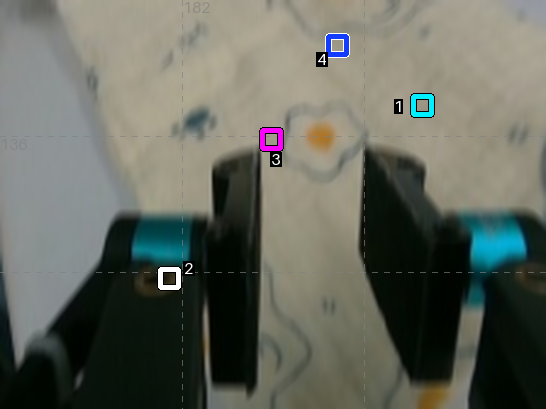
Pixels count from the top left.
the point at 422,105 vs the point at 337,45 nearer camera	The point at 422,105.
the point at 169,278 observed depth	0.07 m.
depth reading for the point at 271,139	0.18 m.
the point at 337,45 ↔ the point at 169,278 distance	0.15 m.
